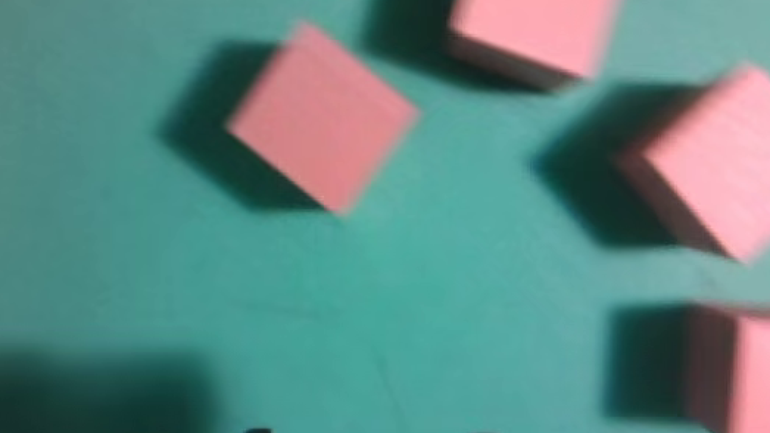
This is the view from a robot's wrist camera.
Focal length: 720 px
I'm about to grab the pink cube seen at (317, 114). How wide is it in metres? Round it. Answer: 0.03 metres.
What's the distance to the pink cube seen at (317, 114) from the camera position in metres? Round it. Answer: 0.16 metres.
